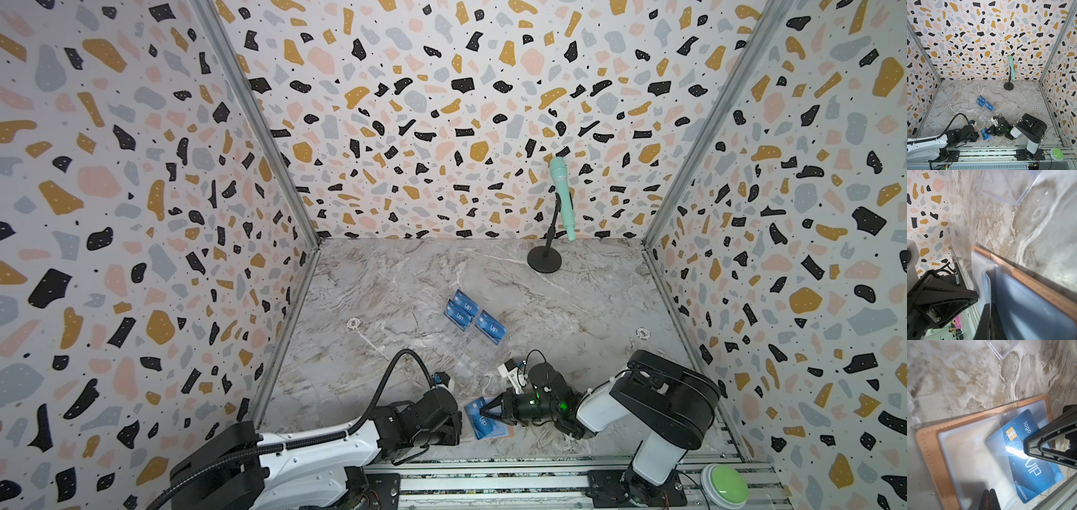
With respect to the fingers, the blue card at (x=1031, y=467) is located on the right.
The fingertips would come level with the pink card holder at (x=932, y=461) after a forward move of 0.6 centimeters.
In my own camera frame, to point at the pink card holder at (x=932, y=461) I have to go up.
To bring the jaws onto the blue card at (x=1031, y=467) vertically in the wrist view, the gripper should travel 0.9 centimeters up.
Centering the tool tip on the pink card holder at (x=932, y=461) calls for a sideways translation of 4.5 centimeters to the left.
